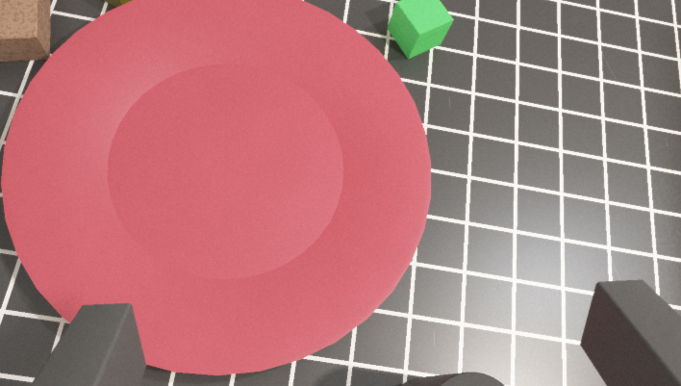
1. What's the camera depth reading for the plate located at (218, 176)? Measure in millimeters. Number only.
312
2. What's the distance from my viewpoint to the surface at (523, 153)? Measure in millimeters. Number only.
354
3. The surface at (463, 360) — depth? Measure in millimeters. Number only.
301
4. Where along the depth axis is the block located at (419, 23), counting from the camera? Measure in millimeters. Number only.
343
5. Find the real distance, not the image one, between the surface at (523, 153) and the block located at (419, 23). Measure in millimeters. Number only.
105
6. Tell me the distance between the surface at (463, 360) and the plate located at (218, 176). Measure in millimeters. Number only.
171
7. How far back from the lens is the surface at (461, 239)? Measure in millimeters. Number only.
326
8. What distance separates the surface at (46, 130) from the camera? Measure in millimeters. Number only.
296
